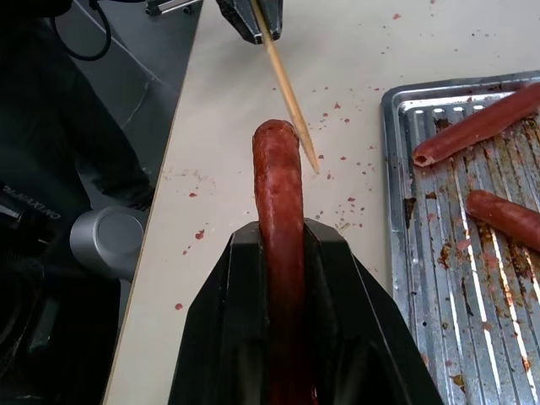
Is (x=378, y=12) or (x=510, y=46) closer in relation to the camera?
(x=510, y=46)

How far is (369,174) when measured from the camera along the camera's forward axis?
0.734 feet

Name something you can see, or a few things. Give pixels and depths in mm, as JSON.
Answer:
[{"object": "red-brown sausage", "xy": [278, 211], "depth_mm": 84}]

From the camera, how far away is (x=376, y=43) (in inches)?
11.54

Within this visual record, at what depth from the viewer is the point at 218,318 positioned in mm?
62

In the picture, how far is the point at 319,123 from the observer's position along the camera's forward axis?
0.26 m

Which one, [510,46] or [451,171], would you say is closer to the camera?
[451,171]

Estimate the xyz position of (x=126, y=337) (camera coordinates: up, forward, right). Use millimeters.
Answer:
(-80, 196, -82)

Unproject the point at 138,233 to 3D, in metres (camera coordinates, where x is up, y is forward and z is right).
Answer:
(-0.040, 0.420, -0.160)

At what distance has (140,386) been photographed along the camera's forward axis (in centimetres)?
17.9

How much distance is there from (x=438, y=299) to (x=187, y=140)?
0.21 metres

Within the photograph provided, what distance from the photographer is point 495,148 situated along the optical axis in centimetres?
20.9

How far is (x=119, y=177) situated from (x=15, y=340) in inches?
34.81

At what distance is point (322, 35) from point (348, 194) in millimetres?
184

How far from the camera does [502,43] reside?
0.847 feet

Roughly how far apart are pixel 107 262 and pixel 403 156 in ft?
1.09

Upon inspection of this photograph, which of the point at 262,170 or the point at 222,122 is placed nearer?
the point at 262,170

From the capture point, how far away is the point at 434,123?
0.23 m
